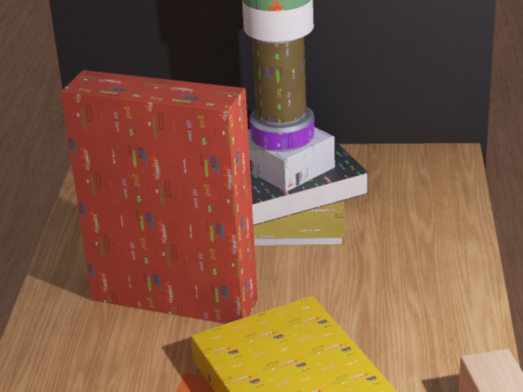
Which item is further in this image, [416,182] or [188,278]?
[416,182]

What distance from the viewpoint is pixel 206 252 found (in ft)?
4.461

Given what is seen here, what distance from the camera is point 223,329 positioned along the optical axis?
134.3cm

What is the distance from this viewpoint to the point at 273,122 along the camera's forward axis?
1.542 metres

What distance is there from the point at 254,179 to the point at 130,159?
304mm

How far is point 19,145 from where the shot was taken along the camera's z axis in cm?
308.8

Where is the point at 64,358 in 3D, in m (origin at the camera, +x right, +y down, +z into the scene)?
(-0.225, 0.186, 1.367)

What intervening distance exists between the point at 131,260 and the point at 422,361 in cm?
35.7

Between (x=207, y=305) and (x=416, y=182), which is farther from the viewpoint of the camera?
(x=416, y=182)

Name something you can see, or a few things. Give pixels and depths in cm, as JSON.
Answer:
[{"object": "can", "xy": [283, 133], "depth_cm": 153.8}]

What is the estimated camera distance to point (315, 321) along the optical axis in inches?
53.08

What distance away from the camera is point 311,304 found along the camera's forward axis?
137.6 cm

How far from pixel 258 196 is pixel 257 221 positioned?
3.3 cm

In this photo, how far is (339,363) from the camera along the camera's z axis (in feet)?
4.214

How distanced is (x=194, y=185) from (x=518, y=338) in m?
1.200

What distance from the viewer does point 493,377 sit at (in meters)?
1.212

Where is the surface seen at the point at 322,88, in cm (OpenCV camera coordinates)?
(8.8, -15.5, 171.5)

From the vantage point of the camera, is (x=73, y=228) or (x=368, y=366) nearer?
(x=368, y=366)
